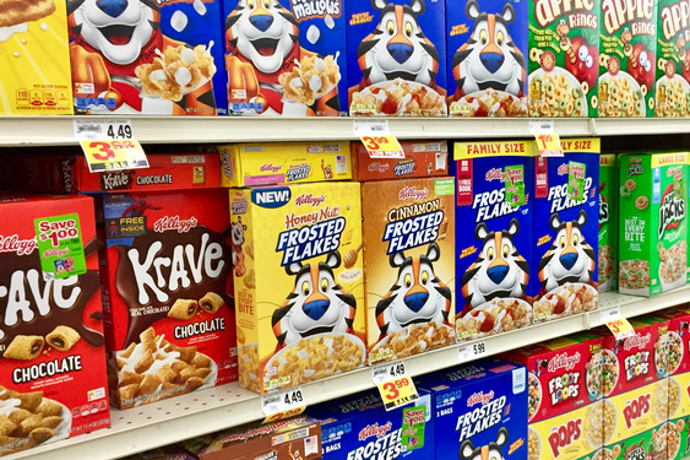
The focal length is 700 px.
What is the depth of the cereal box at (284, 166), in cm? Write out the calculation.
Endpoints: (220, 167), (351, 160)
Actual size ≈ 25.0 cm
Size in pixels = √((351 - 220)² + (167 - 160)²) = 131 px
Depth = focal length × actual size / size in pixels = 700 × 25.0 / 131 = 133.6 cm
